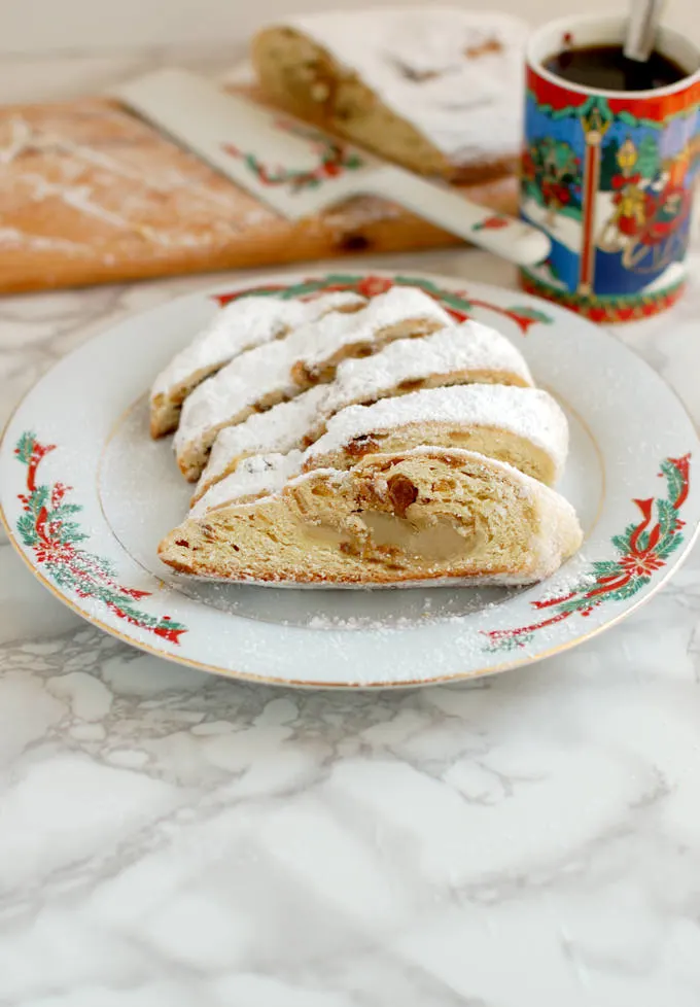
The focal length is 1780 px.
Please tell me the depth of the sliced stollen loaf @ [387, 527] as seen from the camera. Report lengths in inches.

roughly 24.9 inches

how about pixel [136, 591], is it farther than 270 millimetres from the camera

yes

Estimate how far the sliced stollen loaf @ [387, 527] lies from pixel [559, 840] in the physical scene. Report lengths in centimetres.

roughly 12.6 centimetres

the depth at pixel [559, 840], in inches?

roughly 22.8 inches

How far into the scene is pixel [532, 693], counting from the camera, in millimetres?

roughly 620 millimetres

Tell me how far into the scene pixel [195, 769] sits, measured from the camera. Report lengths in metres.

roughly 0.602 metres

